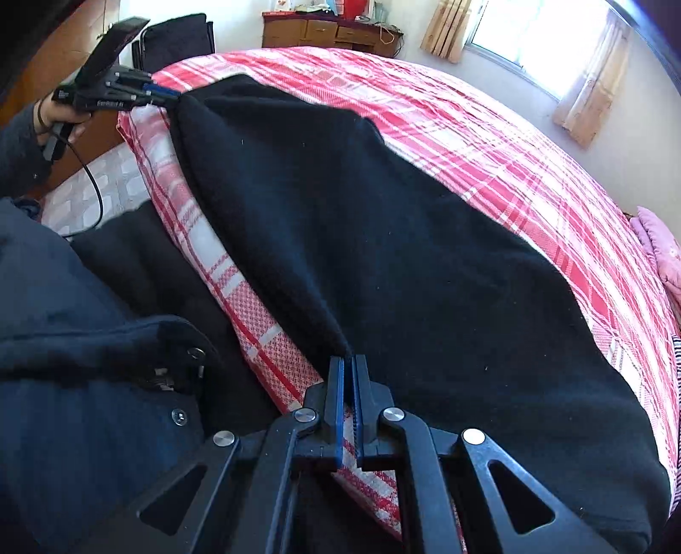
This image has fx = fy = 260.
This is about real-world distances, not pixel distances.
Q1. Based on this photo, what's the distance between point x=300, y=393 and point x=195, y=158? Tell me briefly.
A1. Somewhere around 198 mm.

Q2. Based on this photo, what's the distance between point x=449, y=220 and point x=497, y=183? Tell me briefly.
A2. Somewhere around 152 mm.

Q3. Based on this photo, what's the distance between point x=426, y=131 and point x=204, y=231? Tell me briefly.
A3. Somewhere around 301 mm.

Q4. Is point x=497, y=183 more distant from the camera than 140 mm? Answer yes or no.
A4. yes

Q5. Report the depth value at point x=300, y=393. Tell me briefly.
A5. Looks like 125 mm.

